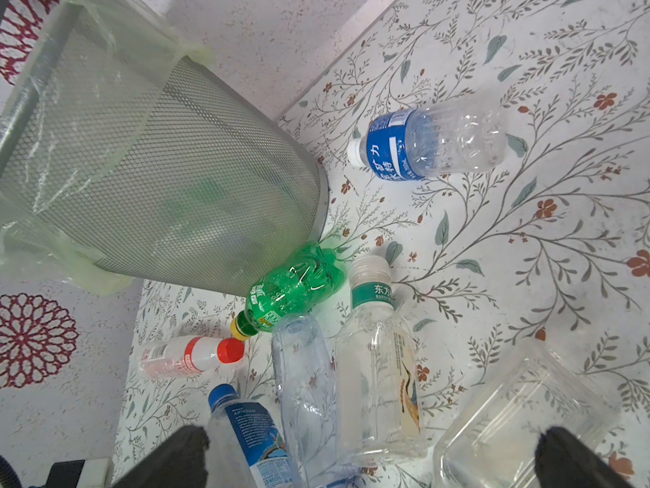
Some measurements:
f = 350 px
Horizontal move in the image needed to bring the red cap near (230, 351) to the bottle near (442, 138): right.
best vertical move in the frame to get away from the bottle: down
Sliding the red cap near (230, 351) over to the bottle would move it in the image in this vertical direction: up.
